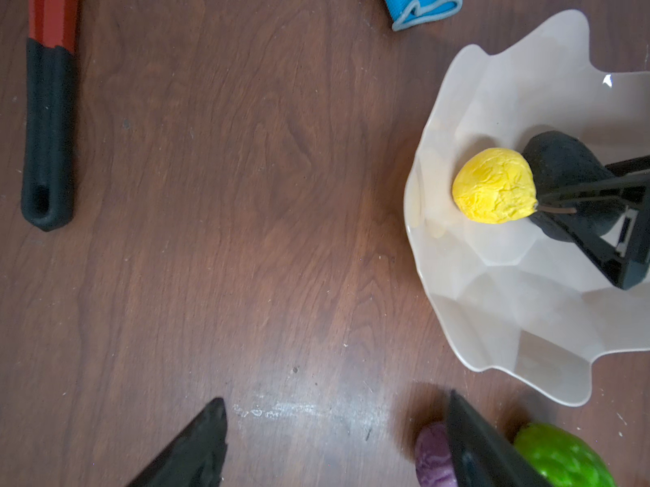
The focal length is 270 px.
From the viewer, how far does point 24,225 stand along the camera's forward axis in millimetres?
194

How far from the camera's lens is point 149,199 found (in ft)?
0.676

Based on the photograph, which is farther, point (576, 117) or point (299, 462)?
point (576, 117)

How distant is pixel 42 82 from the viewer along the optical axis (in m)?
0.186

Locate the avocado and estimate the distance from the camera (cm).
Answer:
(562, 169), 21.3 cm

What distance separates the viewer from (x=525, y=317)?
8.58 inches

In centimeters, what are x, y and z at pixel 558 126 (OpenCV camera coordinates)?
(22.3, -10.4, 25.3)

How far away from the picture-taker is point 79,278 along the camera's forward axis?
19.8 cm

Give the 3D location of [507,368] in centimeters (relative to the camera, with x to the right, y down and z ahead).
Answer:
(12.9, 8.3, 18.6)

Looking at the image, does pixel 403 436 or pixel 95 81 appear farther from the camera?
pixel 403 436

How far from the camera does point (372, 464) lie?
0.228m

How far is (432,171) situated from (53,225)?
271 millimetres

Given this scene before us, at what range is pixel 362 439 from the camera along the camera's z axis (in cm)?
22.7

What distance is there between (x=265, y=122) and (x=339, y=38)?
9.2 cm

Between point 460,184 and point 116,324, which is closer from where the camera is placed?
point 116,324

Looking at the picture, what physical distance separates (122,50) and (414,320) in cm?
29.5

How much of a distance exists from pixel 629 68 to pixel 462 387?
36.9 cm

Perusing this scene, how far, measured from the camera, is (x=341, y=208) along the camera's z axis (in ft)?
0.751
